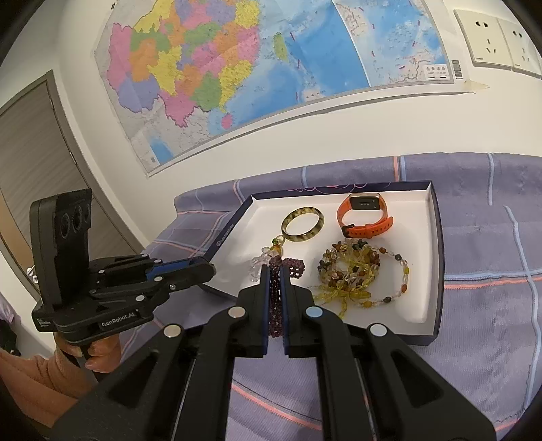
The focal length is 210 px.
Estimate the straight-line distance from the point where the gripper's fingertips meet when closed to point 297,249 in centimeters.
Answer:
14.0

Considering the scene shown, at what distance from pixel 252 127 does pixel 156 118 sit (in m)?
0.326

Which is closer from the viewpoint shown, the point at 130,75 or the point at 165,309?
the point at 165,309

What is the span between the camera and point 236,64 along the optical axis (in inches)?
11.34

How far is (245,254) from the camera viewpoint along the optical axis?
0.305 meters

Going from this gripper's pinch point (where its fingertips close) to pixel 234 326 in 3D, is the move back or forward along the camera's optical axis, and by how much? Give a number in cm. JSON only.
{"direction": "back", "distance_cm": 5.7}

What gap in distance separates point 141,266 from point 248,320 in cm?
14.5

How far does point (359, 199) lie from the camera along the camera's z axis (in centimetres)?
25.3

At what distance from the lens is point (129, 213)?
47.72 inches

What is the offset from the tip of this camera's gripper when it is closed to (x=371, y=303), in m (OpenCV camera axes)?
(0.090, 0.043, 0.038)

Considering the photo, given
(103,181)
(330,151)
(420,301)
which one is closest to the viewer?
(420,301)

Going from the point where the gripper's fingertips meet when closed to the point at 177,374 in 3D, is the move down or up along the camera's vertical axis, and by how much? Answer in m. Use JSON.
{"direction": "down", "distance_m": 0.017}

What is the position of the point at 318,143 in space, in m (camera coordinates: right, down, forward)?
(0.078, -0.129, 0.335)

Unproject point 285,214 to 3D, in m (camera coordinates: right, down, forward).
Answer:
(0.021, -0.007, 0.333)

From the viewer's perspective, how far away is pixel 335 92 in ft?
0.853

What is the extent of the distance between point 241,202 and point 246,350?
433mm

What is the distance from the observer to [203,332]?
65 mm

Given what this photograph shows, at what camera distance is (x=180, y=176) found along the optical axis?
0.596 meters

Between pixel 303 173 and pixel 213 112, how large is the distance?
0.754ft

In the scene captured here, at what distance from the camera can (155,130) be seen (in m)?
0.508

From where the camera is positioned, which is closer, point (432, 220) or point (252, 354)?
point (252, 354)

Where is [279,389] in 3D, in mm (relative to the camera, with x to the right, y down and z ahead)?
(6, 151, 138)

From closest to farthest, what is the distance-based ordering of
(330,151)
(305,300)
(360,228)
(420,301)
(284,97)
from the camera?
(305,300) → (420,301) → (360,228) → (284,97) → (330,151)

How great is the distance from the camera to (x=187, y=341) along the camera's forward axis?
6.6 cm

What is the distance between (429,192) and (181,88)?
510 millimetres

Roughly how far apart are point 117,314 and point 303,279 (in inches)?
7.46
